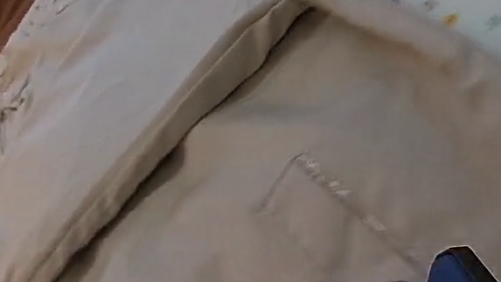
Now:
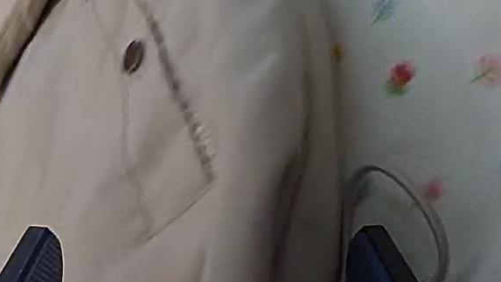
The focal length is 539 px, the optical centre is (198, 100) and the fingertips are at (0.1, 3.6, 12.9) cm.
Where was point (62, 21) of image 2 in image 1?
[187, 219]
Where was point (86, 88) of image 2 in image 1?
out of view
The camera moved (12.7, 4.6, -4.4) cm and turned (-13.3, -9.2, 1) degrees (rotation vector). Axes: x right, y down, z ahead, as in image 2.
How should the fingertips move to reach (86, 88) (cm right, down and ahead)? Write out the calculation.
Same point in image 1: out of view, so can't triangulate
Estimated depth ≈ 24.1 cm
Right of the camera = (x − centre x) × depth ÷ focal length = (86 − 198) × 24.1 ÷ 539 = -5.0 cm
Down from the camera = (y − centre y) × depth ÷ focal length = (88 − 100) × 24.1 ÷ 539 = -0.5 cm
From the fingertips = (right, down, depth) − fingertips = (-5.0, -0.5, 24.1) − (0.1, 3.6, 12.9) = (-5.1, -4.1, 11.2) cm
Would closing now pinch that exact spot? no
